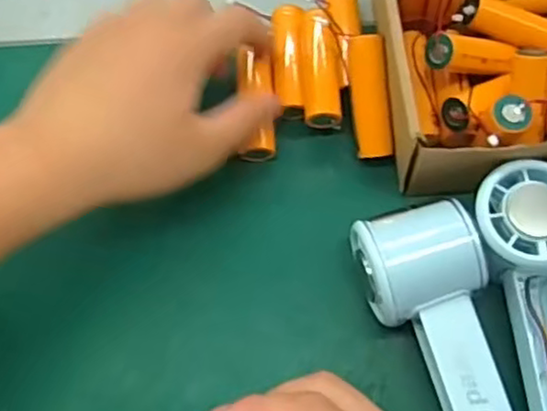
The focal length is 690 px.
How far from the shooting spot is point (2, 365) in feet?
1.300

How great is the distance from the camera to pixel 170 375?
0.390m

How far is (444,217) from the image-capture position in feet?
1.153

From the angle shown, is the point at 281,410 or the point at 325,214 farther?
the point at 325,214

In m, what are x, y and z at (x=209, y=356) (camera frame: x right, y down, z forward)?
(-0.035, 0.084, 0.392)

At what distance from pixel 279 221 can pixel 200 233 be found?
0.048 metres

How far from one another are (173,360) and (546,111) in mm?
251

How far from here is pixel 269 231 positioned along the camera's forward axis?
0.416 metres

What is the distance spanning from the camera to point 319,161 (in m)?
0.425

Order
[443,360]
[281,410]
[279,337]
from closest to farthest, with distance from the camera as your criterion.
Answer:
1. [281,410]
2. [443,360]
3. [279,337]

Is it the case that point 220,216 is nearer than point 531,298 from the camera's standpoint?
No

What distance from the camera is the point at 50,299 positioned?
411mm

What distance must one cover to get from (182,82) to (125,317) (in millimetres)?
147

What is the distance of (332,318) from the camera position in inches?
15.37

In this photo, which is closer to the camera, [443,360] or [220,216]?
[443,360]

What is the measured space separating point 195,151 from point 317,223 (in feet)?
0.311

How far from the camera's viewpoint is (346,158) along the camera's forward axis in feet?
1.387

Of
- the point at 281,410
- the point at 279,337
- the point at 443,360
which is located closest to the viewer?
the point at 281,410

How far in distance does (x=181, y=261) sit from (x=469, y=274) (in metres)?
0.170

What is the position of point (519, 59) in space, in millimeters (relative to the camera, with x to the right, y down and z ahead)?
(139, -83, 377)

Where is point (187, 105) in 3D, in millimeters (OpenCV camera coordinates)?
(-43, -50, 348)

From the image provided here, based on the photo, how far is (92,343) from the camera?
1.317ft
